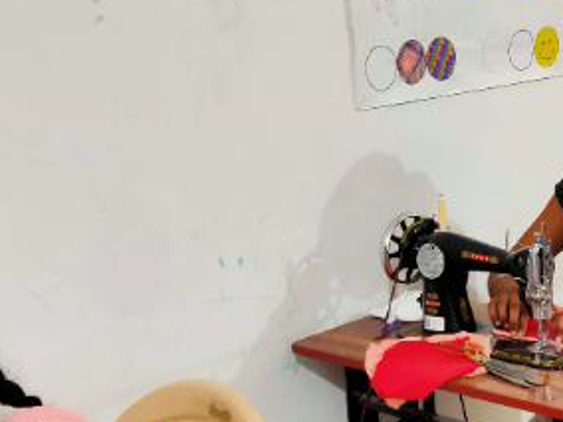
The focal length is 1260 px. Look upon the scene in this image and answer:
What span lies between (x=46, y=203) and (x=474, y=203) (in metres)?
1.07

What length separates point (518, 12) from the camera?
280 centimetres

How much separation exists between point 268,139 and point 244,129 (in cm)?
6

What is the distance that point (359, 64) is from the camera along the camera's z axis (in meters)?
2.50

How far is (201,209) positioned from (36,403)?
86cm

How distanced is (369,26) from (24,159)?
784 millimetres

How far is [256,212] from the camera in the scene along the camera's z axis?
2.36m

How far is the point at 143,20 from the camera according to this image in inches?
85.8

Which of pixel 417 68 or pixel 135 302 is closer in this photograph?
pixel 135 302

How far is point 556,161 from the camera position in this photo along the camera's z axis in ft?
9.68

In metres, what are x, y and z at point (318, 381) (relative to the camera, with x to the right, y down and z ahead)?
(0.07, 0.34, 2.52)

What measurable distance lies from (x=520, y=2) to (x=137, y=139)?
1044mm

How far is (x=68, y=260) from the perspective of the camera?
2113 mm

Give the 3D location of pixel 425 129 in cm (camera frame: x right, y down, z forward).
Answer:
(30, -17, 265)

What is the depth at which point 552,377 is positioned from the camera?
2070mm

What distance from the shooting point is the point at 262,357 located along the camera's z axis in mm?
2416

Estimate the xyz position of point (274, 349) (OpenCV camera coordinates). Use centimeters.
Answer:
(-1, 27, 244)

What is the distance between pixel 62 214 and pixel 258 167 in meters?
0.41

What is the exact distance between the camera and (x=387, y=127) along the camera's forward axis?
2578 millimetres

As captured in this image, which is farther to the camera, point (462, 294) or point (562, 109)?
point (562, 109)
